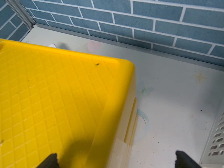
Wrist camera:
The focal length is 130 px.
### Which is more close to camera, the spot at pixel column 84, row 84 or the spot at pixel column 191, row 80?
The spot at pixel column 84, row 84.

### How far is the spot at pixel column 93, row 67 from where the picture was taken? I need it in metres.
Around 0.132 meters.

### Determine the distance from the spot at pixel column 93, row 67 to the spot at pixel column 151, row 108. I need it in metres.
Around 0.244 meters.

